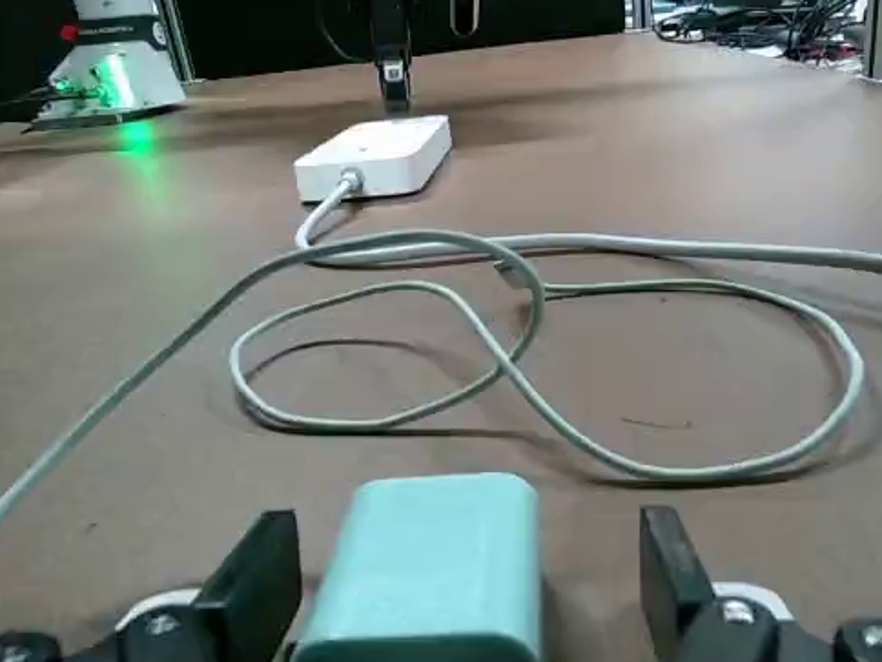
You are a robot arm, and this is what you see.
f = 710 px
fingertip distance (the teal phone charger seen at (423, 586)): 0.032 meters
